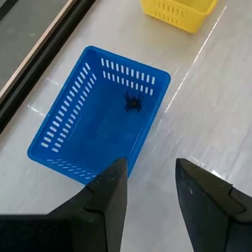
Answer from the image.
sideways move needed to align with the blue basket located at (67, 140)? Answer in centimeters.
It's 9.6 cm left.
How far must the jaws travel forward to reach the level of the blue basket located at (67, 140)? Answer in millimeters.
About 181 mm along the axis.
